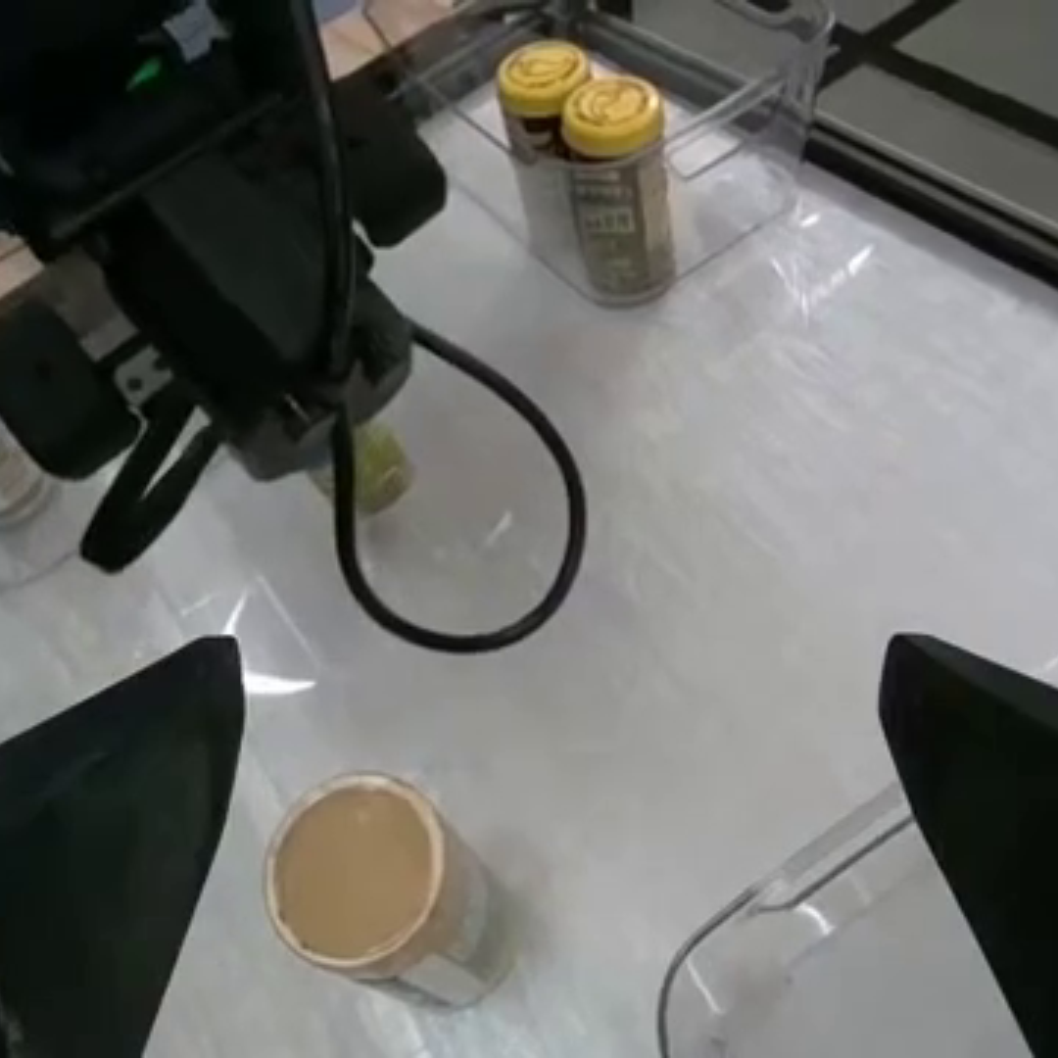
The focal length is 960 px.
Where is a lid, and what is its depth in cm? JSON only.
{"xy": [548, 69], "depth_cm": 48.6}
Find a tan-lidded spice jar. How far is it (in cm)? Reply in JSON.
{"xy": [377, 886], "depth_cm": 28.9}
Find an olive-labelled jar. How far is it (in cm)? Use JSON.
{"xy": [612, 107], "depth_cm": 46.1}
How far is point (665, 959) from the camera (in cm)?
35.9
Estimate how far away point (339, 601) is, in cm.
47.9
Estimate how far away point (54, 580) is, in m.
0.528
